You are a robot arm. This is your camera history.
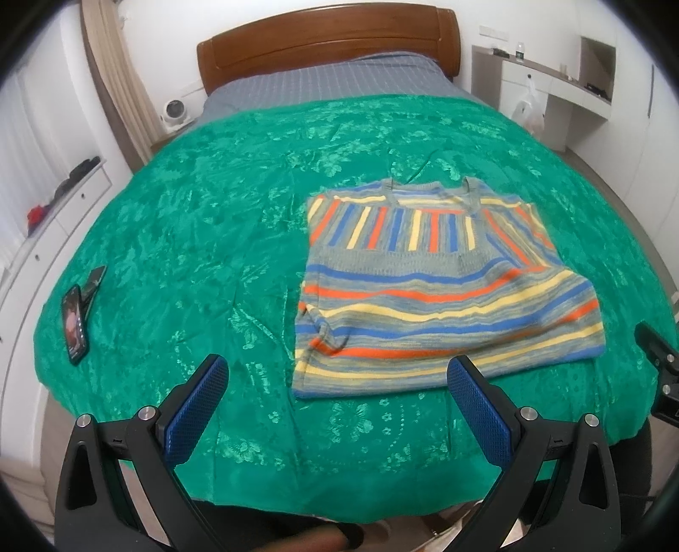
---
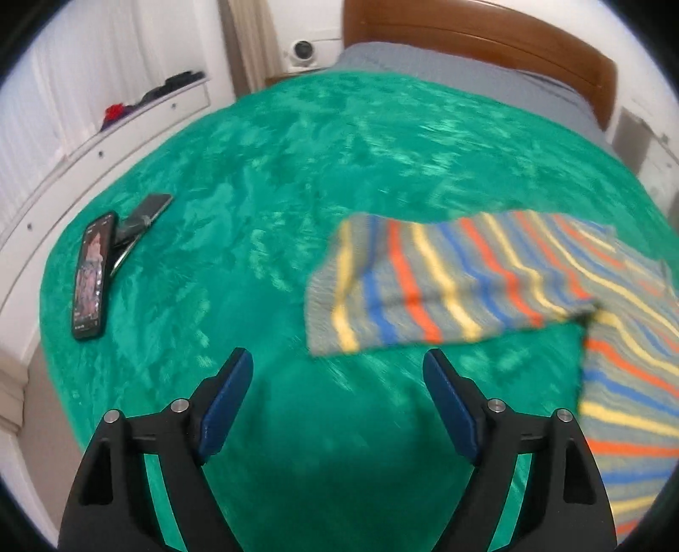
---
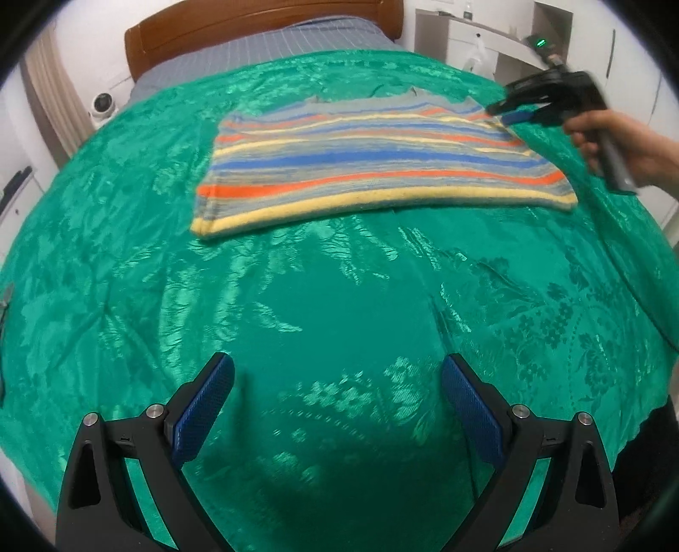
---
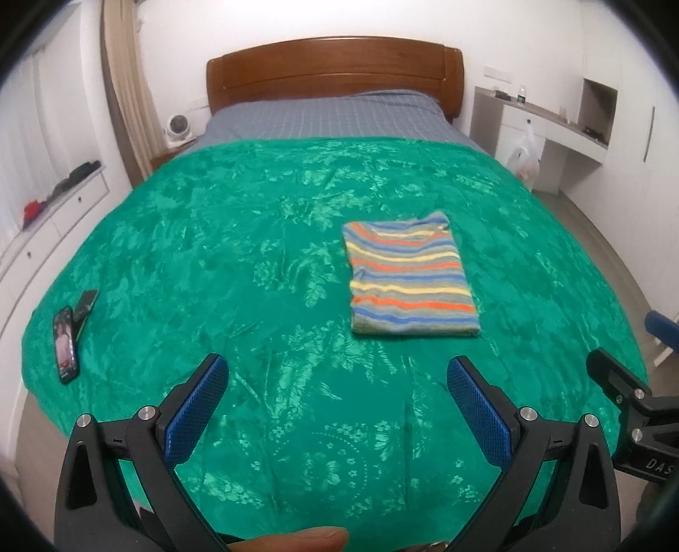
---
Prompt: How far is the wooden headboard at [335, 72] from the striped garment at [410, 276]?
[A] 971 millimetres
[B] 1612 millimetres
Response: B

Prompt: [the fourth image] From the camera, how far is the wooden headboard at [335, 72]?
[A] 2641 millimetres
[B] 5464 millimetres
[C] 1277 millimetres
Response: C

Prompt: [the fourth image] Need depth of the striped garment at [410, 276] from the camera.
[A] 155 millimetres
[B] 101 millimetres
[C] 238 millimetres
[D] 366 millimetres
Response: D

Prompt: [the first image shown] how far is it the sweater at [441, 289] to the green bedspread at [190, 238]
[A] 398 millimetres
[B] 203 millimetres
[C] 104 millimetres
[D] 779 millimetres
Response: A

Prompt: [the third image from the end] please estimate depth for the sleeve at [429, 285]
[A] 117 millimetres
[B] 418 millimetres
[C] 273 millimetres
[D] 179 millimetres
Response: D

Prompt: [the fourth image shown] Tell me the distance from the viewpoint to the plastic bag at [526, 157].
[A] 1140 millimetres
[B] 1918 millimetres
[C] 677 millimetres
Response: A

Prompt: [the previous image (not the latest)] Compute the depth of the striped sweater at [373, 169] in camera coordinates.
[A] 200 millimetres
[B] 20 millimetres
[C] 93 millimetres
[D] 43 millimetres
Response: A

